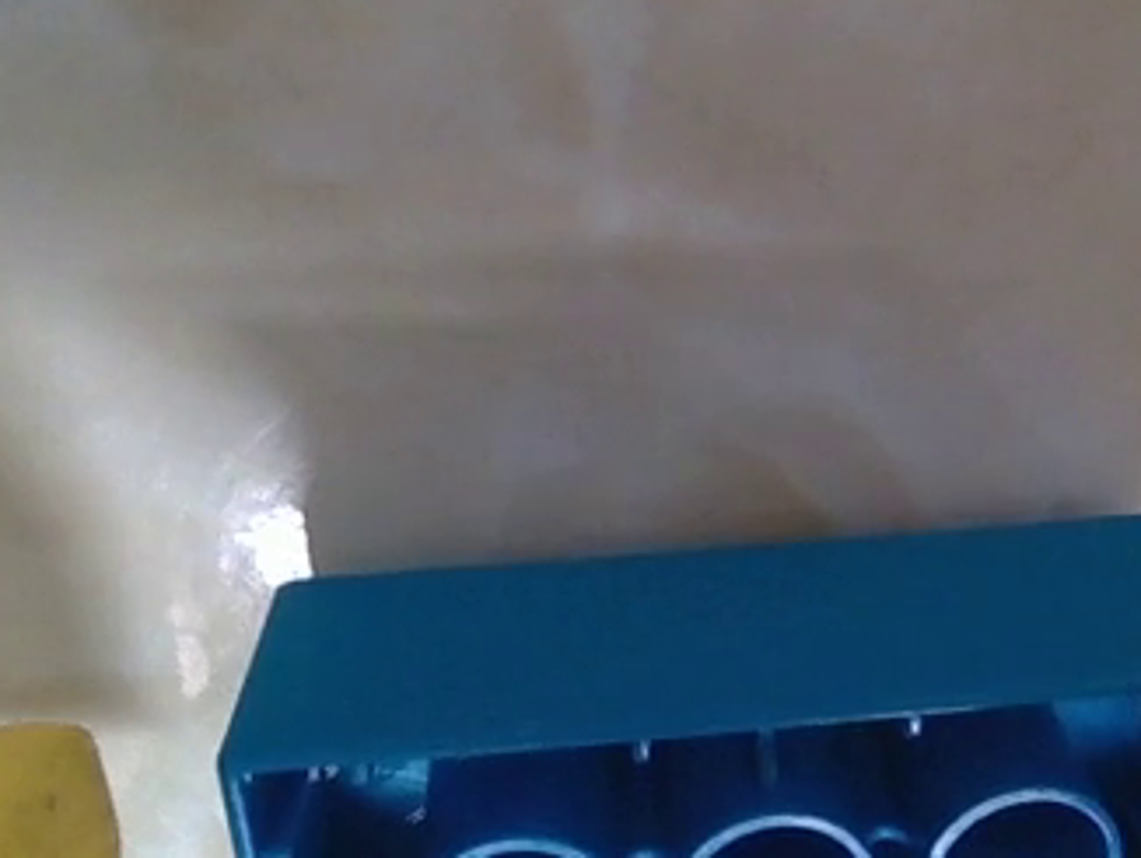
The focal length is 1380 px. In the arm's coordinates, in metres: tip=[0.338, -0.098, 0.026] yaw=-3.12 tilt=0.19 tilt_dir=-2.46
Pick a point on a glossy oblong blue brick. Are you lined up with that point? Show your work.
Glossy oblong blue brick: at (729, 824)
Going straight down, the gripper lands at: (723, 805)
Gap right in the picture ≈ -0.001 m
Gap up in the picture ≈ 0.006 m
Picture right, in the arm's axes = (cos(yaw), sin(yaw)) = (cos(-3.12), sin(-3.12)) = (-1.000, -0.022)
Picture up, in the arm's axes = (-sin(yaw), cos(yaw)) = (0.022, -1.000)
Move = gap right · picture right + gap up · picture up = -0.001 · (-1.000, -0.022) + 0.006 · (0.022, -1.000) = (0.001, -0.006) m
New position = tip + move = (0.338, -0.098) + (0.001, -0.006) = (0.339, -0.104) m
Length of the move = √(0.001² + (-0.006)²) = 0.006 m
Lined up (within 0.02 m)? 0.006 < 0.02, so yes
